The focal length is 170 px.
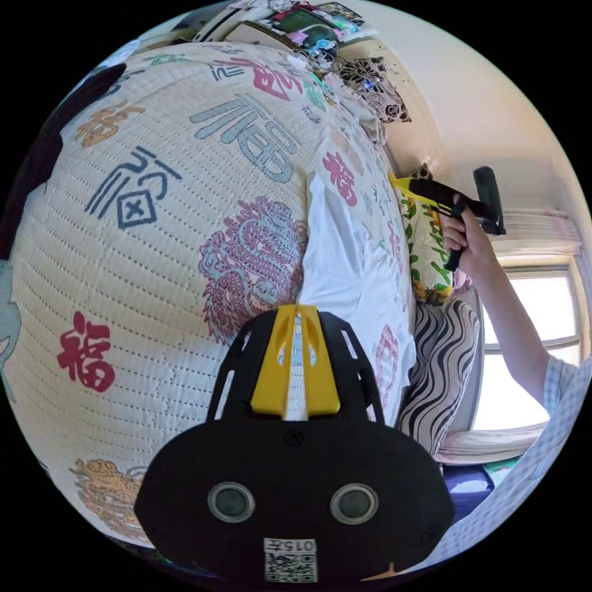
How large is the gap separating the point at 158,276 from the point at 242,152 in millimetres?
147

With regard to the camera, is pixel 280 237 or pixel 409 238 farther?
pixel 409 238

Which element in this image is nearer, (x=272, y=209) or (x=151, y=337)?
(x=151, y=337)

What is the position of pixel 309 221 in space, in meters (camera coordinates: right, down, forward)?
(0.014, -0.098, 0.196)

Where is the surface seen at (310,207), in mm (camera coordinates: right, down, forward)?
(15, -119, 197)

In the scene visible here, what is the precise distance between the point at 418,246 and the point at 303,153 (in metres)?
0.898

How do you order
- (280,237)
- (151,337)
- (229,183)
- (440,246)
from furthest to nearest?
(440,246)
(280,237)
(229,183)
(151,337)

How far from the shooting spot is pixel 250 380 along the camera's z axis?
70 mm

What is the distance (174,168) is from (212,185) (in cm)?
3.5

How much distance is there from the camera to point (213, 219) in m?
0.116

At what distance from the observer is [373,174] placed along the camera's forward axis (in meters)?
0.466

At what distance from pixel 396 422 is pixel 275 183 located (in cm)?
92.9

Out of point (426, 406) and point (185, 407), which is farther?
point (426, 406)

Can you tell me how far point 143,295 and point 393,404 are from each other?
0.664 meters

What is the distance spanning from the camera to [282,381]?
0.071 meters

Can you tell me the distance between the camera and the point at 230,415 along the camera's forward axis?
0.056 metres

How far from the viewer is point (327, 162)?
245mm

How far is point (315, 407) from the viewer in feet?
0.199

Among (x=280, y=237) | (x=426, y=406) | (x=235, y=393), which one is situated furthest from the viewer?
(x=426, y=406)

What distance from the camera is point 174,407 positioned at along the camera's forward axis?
0.300 feet

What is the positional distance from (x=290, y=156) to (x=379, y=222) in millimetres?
324

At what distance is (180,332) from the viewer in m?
0.100

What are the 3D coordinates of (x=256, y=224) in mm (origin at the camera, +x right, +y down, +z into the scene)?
(-38, -71, 144)
